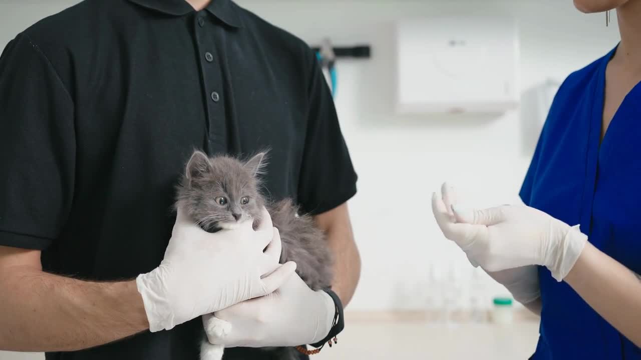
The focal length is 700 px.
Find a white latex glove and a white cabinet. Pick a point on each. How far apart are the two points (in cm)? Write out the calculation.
White latex glove: at (212, 271), depth ~ 88.3 cm
White cabinet: at (457, 64), depth ~ 168.3 cm
Offset in the image plane ~ 60.9 cm
Depth offset = 168.3 - 88.3 = 80.0 cm
Total distance = sqrt(offset in the image plane**2 + depth offset**2) = sqrt(60.9**2 + 80.0**2) = 100.5 cm
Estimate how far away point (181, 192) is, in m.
0.909
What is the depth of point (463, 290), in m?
1.756
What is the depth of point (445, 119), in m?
1.768
